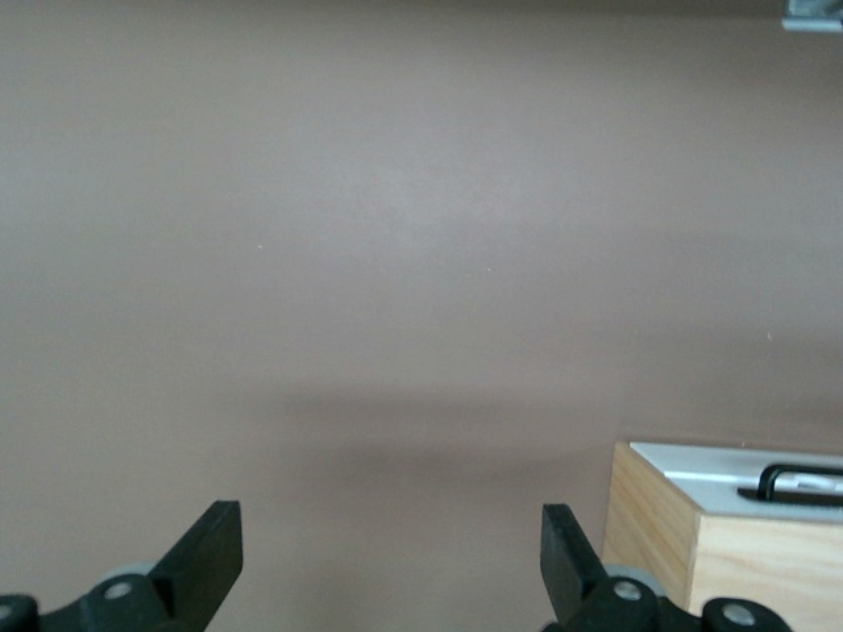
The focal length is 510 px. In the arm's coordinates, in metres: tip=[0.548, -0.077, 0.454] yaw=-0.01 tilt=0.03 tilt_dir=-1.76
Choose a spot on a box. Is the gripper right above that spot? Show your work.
Box: pixel (657, 528)
Where the gripper would land: (419, 329)
Offset right in the image ~ 0.237 m
Offset up in the image ~ -0.187 m
Image right, in the arm's axes = (cos(yaw), sin(yaw)) = (cos(-0.01), sin(-0.01)) = (1.000, -0.010)
Image up, in the arm's axes = (-sin(yaw), cos(yaw)) = (0.010, 1.000)
Move = offset right * image right + offset up * image up = 0.237 * (1.000, -0.010) + (-0.187) * (0.010, 1.000) = (0.235, -0.189) m
Goal = tip + move = (0.548, -0.077) + (0.235, -0.189) = (0.783, -0.266) m
Length of the move = sqrt(0.235**2 + (-0.189)**2) = 0.302 m
Lined up (within 0.02 m)? 0.302 >= 0.02, so no
